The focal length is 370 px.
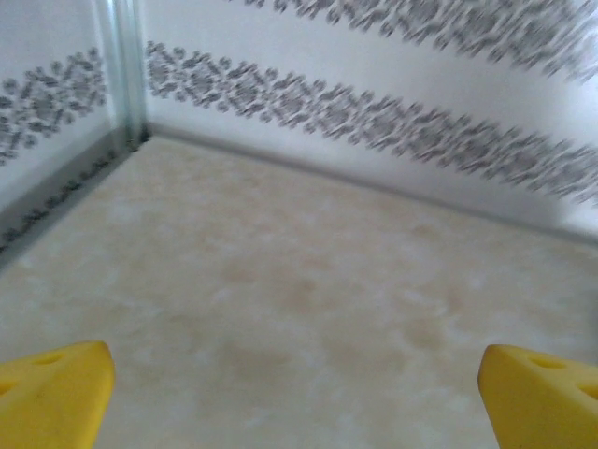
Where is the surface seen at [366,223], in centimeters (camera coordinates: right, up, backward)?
(8.6, 0.5, -42.7)

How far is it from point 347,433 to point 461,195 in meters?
0.364

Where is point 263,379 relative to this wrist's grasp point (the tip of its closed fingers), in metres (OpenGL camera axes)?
(-0.023, -0.076, -0.174)

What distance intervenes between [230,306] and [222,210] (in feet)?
0.421

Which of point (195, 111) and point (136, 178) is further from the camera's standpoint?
point (195, 111)

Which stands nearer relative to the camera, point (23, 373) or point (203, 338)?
point (23, 373)

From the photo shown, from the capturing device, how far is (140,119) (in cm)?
51.2

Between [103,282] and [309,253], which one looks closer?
[103,282]

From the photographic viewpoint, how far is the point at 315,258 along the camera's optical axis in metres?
0.371

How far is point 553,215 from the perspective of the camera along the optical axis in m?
0.487

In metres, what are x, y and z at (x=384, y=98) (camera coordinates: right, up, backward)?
(0.111, 0.156, -0.444)

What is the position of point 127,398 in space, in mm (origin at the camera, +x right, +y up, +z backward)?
(-110, -113, -243)

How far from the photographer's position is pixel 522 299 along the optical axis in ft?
1.219

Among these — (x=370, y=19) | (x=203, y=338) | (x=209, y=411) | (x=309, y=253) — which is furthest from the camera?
(x=370, y=19)

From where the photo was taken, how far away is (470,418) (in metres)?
0.269

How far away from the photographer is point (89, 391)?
8.5 centimetres

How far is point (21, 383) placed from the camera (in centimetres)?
7.1

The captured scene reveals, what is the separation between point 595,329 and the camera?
35.7cm

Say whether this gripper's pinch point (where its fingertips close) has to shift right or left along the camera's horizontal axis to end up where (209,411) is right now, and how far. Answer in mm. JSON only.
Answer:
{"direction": "left", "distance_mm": 57}

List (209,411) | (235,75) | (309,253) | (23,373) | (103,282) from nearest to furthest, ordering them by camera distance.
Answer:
(23,373), (209,411), (103,282), (309,253), (235,75)

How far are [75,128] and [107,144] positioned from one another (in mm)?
65

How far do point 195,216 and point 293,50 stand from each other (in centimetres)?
22.7

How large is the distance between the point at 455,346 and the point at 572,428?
0.275 metres

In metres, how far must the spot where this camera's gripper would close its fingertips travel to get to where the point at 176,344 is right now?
0.211

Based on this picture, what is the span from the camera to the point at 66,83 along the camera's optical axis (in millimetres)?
399

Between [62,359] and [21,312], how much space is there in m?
0.252

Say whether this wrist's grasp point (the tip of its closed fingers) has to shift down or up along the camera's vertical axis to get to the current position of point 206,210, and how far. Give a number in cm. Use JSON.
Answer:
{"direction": "up", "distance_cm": 5.2}
